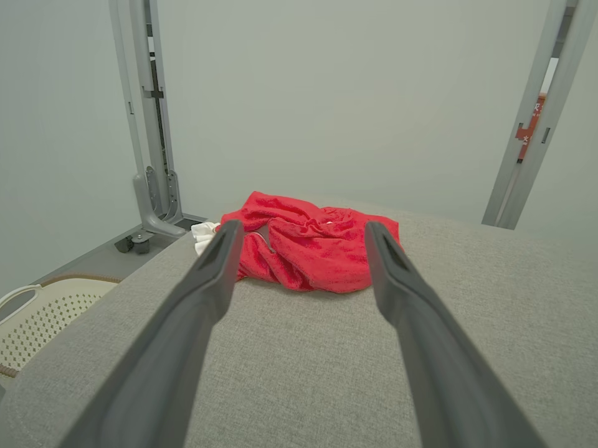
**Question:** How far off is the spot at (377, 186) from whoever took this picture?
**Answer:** 84.3 cm

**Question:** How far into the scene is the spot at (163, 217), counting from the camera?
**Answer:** 111.6 cm

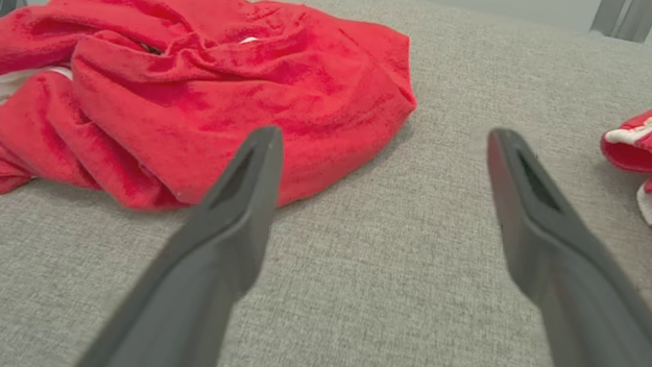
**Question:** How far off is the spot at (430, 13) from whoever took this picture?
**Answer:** 39.9 cm

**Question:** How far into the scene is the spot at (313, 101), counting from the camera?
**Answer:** 23.6 cm

